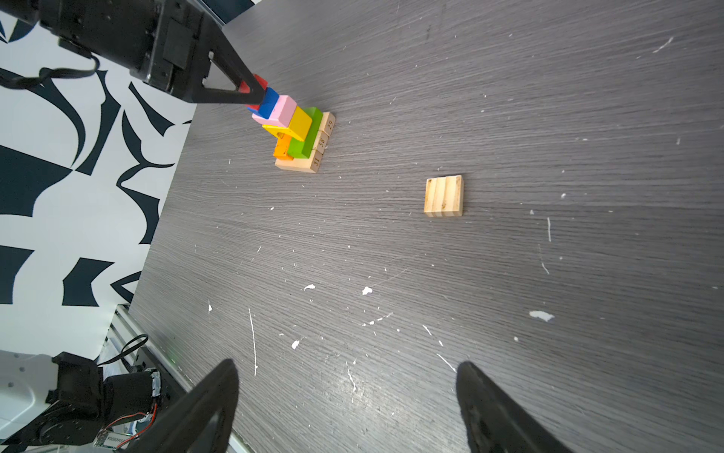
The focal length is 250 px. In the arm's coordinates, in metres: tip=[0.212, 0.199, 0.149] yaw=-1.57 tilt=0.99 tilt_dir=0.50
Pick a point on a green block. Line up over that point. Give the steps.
Green block: pixel (300, 148)
Where the gripper would land: (447, 348)
Gap right in the image: about -0.135 m
Gap up in the image: about 0.209 m
Image right, in the arm's axes = (cos(yaw), sin(yaw)) = (cos(-1.57), sin(-1.57)) = (0.001, -1.000)
Image up, in the arm's axes = (-sin(yaw), cos(yaw)) = (1.000, 0.001)
Move = gap right * image right + gap up * image up = -0.135 * (0.001, -1.000) + 0.209 * (1.000, 0.001) = (0.209, 0.135) m
Target = tip + move = (0.212, 0.199) + (0.209, 0.135) = (0.421, 0.334) m
Distance to move = sqrt(0.209^2 + 0.135^2) = 0.249 m
Lined up already (within 0.02 m)? 0.249 >= 0.02, so no
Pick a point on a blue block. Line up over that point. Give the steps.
Blue block: pixel (267, 104)
Where the gripper would land: (447, 348)
Gap right in the image: about -0.132 m
Gap up in the image: about 0.229 m
Image right, in the arm's axes = (cos(yaw), sin(yaw)) = (cos(-1.57), sin(-1.57)) = (0.001, -1.000)
Image up, in the arm's axes = (-sin(yaw), cos(yaw)) = (1.000, 0.001)
Move = gap right * image right + gap up * image up = -0.132 * (0.001, -1.000) + 0.229 * (1.000, 0.001) = (0.229, 0.132) m
Target = tip + move = (0.212, 0.199) + (0.229, 0.132) = (0.441, 0.331) m
Distance to move = sqrt(0.229^2 + 0.132^2) = 0.264 m
Lined up already (within 0.02 m)? 0.264 >= 0.02, so no
